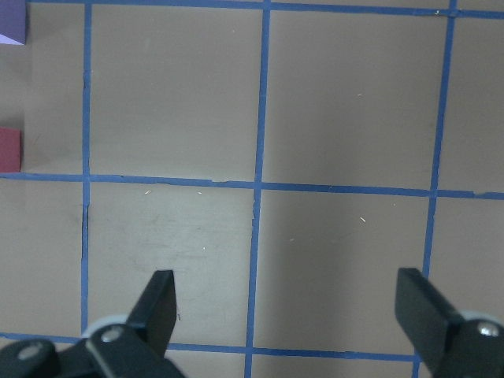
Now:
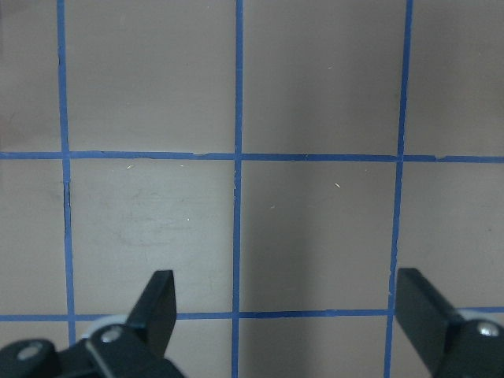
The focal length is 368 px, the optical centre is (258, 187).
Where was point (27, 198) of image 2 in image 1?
[48, 220]
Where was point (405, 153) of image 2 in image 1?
[439, 187]
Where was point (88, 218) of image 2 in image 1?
[105, 242]
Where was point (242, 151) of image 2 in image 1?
[263, 180]
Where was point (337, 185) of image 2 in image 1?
[362, 219]
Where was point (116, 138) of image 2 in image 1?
[135, 163]
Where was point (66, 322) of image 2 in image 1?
hidden
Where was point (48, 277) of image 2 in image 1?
[64, 299]
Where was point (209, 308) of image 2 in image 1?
[222, 341]
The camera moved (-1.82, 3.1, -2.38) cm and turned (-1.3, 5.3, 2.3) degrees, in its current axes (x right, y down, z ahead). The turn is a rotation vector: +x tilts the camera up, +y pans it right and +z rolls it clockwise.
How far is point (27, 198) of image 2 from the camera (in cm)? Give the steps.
In image 1: (48, 220)
Lens distortion: small
Without the rotation = (48, 220) rotated by (1.3, -5.3, -2.3) degrees = (2, 223)
Parallax in x = 2 - 27 = -25 px
Pixels from centre = 2 - 258 = -256 px
Depth = (focal length * move right - pixels from centre * move ahead) / parallax = (368 * (-1.82) - (-256) * (-2.38)) / (-25) = (-669.76 - 609.28) / (-25) = -1279.04 / (-25) = 51.2 cm
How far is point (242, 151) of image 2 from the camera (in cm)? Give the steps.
In image 1: (263, 180)
Lens distortion: small
Without the rotation = (263, 180) rotated by (1.3, -5.3, -2.3) degrees = (228, 172)
Parallax in y = 172 - 151 = 21 px
Pixels from centre = 172 - 187 = -15 px
Depth = (focal length * move down - pixels from centre * move ahead) / parallax = (368 * 3.1 - (-15) * (-2.38)) / 21 = (1140.8 - 35.7) / 21 = 1105.1 / 21 = 52.6 cm
